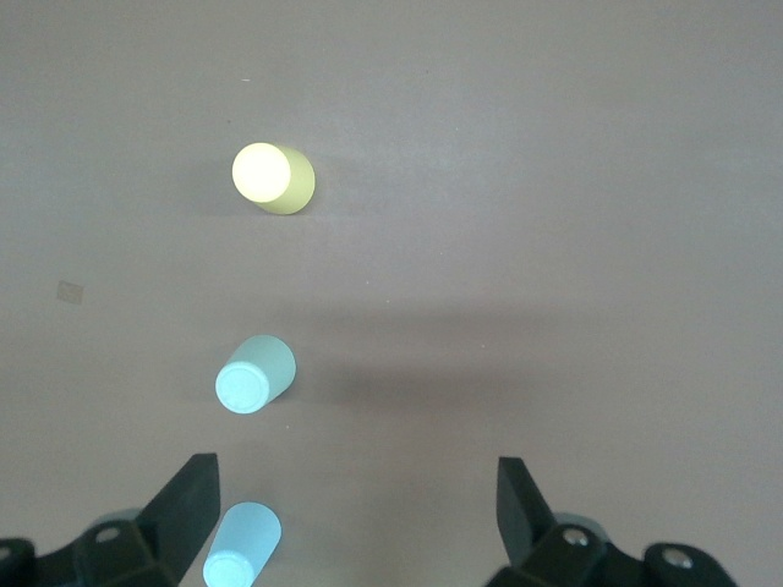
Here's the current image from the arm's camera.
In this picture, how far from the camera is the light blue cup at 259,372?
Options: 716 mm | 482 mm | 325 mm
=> 482 mm
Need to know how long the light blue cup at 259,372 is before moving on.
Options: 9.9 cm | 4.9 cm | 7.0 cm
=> 9.9 cm
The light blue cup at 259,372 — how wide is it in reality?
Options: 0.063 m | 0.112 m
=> 0.063 m
